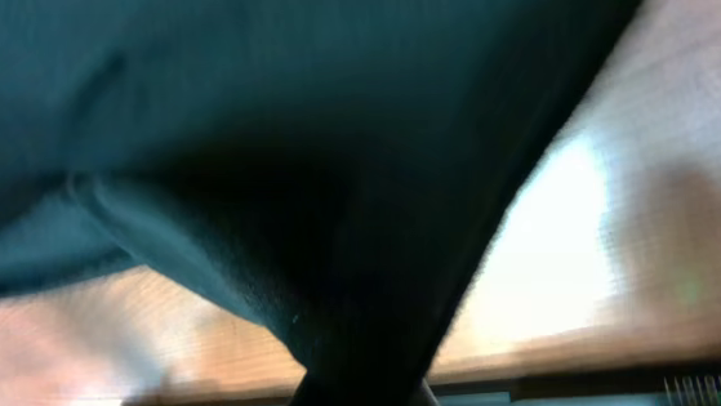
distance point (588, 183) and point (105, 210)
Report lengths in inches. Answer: 12 inches
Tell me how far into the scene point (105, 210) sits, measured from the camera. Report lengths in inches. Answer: 11 inches
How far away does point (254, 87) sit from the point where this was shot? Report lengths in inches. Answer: 8 inches
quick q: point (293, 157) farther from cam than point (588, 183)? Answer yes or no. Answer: yes
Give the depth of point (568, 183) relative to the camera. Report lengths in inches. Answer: 7 inches
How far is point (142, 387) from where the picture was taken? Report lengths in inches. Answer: 20 inches
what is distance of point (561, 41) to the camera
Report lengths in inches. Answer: 6 inches
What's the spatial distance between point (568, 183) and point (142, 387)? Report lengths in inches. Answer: 21 inches
